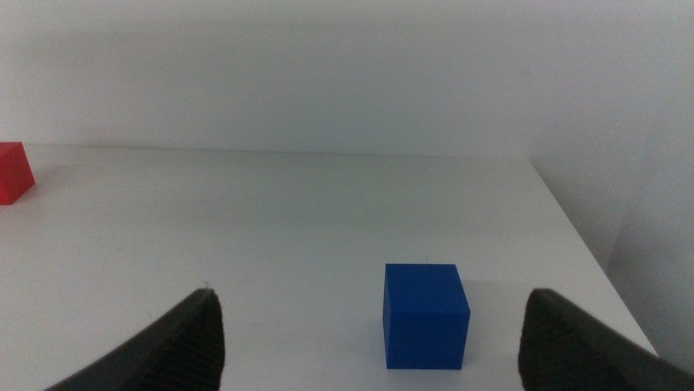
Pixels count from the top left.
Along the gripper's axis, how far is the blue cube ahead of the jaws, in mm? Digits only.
170
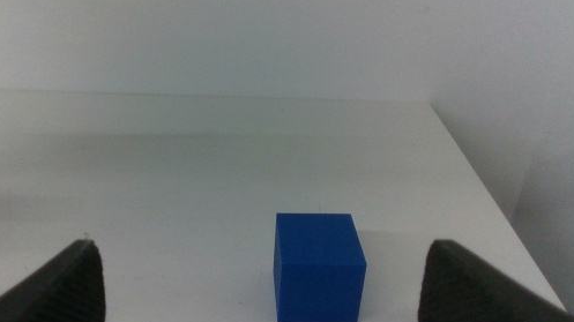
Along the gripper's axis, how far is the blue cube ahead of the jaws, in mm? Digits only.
168
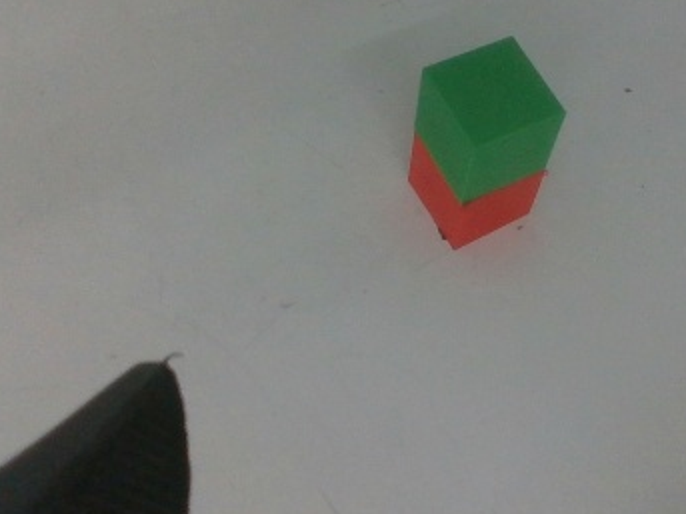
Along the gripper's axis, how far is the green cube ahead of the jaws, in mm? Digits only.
292
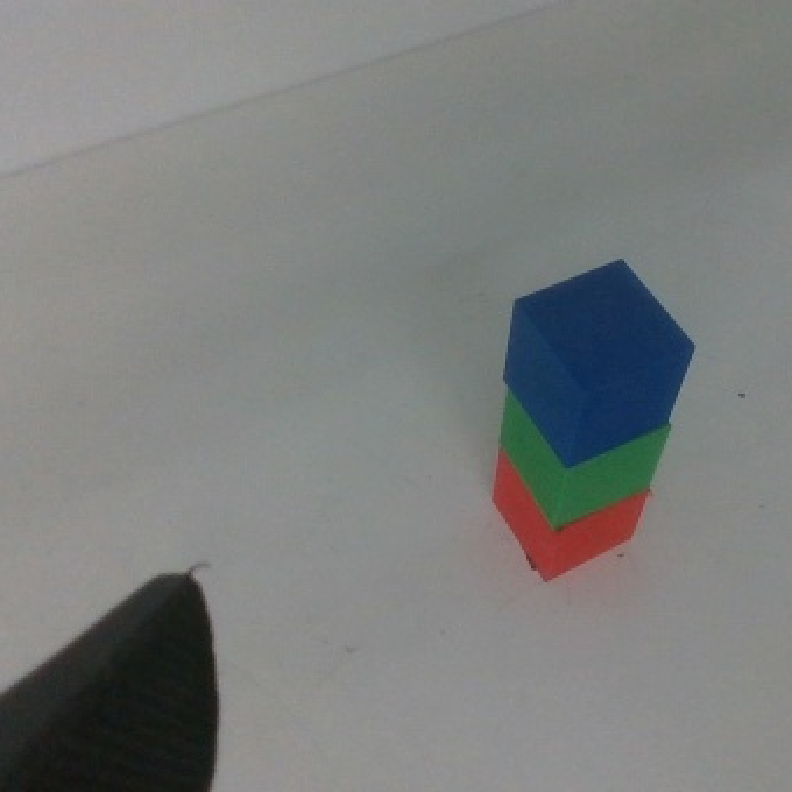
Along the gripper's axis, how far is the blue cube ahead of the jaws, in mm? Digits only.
263
